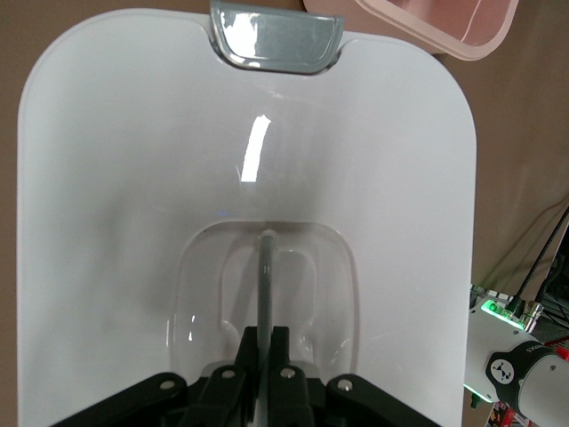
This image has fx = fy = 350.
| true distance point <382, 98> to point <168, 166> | 119 millimetres |
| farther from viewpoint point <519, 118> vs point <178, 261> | Point <519, 118> |
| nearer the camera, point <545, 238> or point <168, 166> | Point <168, 166> |
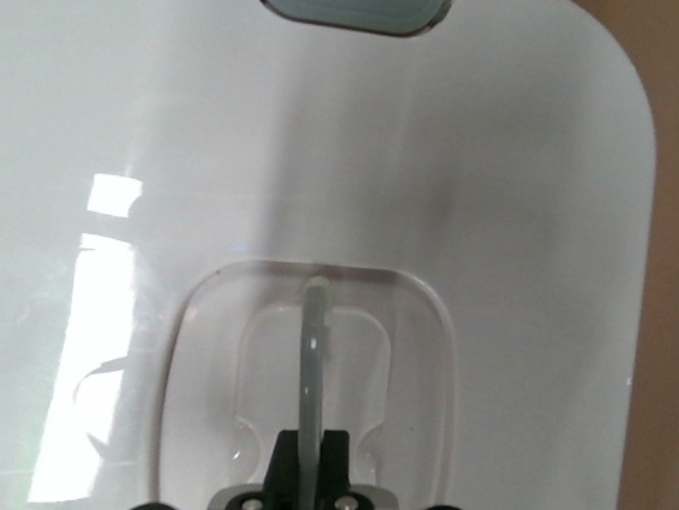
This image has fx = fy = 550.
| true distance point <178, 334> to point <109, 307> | 28 millimetres |
